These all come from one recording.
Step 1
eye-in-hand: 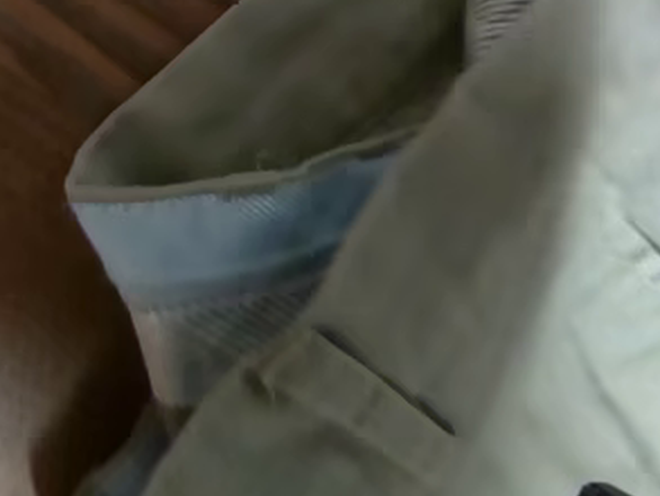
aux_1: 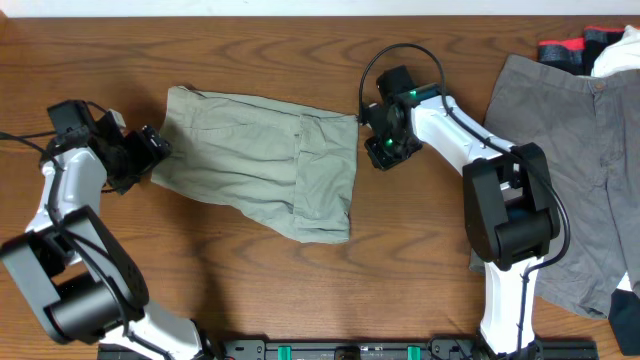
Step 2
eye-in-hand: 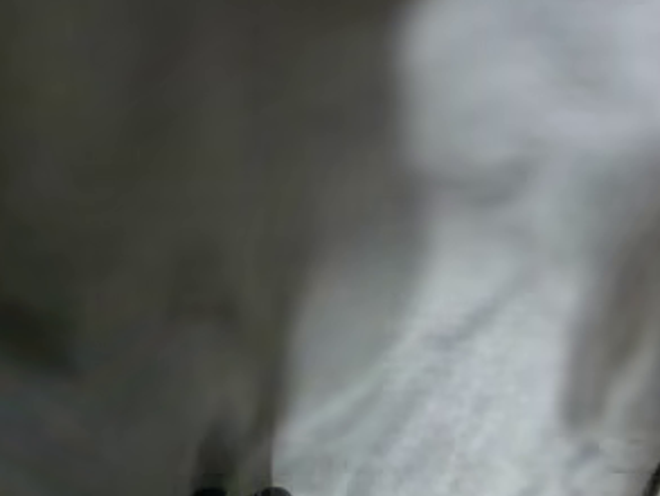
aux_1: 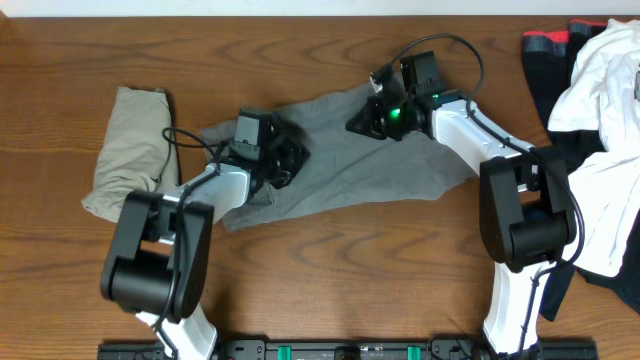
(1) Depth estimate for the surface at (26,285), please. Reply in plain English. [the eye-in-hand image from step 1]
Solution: 13.2 cm from the camera.
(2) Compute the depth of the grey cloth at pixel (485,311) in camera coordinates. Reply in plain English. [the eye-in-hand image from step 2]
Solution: Roughly 19.0 cm.
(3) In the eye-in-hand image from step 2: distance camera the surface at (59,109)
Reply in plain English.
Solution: Around 8.3 cm.
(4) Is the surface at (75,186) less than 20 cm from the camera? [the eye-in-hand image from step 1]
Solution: Yes
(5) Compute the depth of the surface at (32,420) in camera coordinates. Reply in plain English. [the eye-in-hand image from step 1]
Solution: Estimated at 13.6 cm.
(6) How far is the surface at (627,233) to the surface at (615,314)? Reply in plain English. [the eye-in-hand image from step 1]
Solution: I get 2.1 cm.
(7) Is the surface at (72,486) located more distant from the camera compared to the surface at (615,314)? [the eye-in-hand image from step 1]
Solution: No
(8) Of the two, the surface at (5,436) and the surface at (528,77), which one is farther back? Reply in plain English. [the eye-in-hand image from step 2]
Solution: The surface at (528,77) is the more distant one.
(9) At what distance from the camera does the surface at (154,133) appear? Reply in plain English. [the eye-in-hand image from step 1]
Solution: Roughly 13.4 cm from the viewpoint.
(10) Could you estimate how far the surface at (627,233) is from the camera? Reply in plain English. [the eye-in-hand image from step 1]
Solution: I'd say 19.5 cm.
